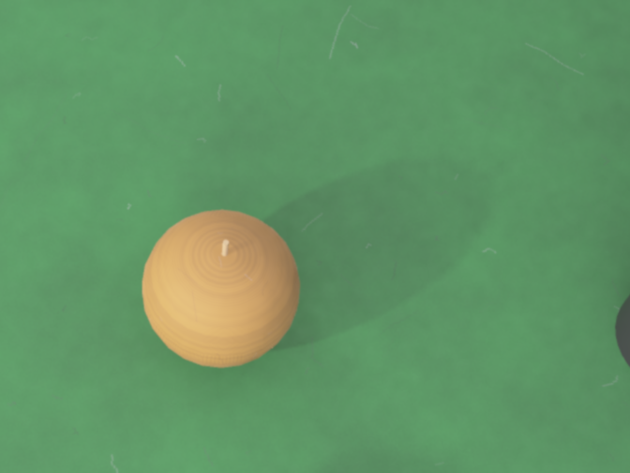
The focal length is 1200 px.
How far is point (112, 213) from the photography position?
1.964 feet

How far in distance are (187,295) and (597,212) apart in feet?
0.777

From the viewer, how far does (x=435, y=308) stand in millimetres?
593

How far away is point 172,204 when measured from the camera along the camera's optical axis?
1.985 feet

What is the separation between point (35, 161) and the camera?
608 millimetres

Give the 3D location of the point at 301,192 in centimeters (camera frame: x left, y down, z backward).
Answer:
(0.7, -2.2, -61.7)

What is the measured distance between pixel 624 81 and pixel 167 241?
0.964 feet

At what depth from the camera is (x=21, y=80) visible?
0.632 metres

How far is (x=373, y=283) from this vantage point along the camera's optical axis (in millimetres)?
596

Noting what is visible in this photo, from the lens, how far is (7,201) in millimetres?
595

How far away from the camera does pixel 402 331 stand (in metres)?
0.585

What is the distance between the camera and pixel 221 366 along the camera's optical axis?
540 mm

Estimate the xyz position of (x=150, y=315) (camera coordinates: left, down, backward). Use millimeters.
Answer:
(73, 35, -533)

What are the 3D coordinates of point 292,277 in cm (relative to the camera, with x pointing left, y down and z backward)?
(1.0, 1.8, -53.5)

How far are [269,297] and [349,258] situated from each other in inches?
3.51
